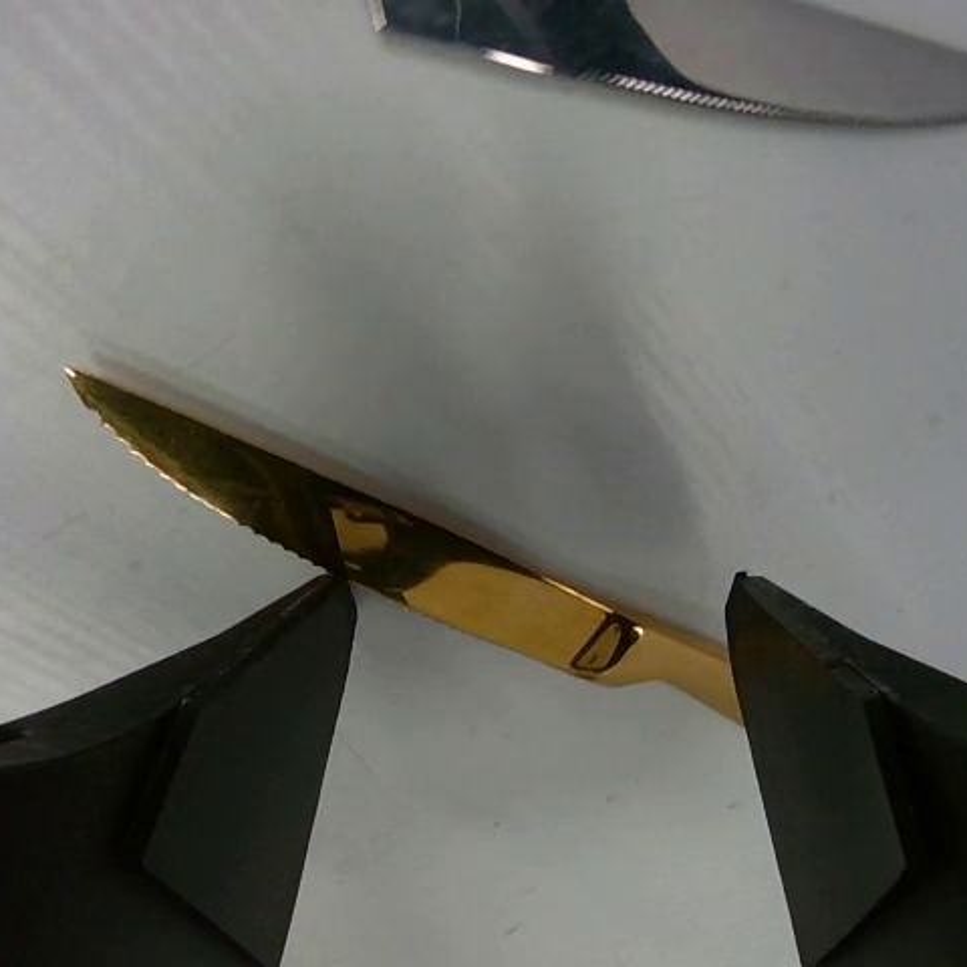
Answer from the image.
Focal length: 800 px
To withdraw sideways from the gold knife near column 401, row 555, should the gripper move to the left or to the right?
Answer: right
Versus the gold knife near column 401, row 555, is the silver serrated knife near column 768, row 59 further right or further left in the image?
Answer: right
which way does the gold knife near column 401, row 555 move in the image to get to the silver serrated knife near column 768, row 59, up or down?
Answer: up
